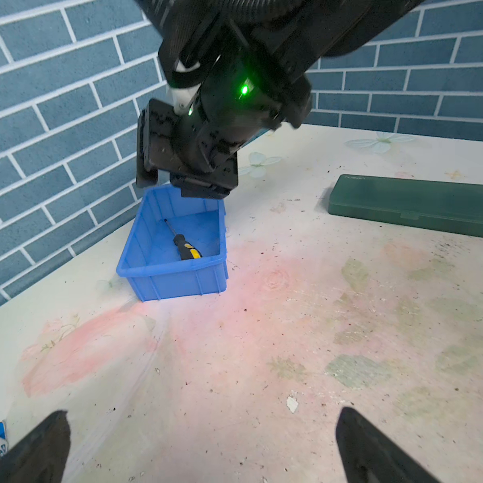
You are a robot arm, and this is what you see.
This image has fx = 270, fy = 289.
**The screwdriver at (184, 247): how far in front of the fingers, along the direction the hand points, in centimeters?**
28.6

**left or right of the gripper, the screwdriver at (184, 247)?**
left

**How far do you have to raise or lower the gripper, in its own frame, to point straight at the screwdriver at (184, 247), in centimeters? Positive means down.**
8.3

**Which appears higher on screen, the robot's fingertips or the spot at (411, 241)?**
the spot at (411, 241)

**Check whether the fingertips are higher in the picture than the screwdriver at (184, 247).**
no

